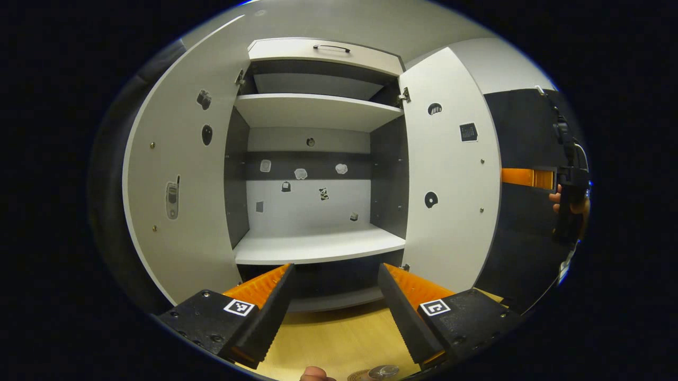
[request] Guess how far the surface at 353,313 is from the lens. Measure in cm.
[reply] About 43.2 cm.
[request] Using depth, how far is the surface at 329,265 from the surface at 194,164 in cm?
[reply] Just about 59.3 cm.
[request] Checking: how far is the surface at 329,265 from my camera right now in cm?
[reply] The depth is 60.9 cm.
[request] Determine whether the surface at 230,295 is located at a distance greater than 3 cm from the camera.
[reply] yes
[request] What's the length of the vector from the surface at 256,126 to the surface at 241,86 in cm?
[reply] Close to 25.0 cm.
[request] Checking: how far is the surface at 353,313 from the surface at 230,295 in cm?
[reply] My estimate is 53.7 cm.
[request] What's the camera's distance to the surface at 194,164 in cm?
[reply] The surface at 194,164 sits about 18.1 cm away.
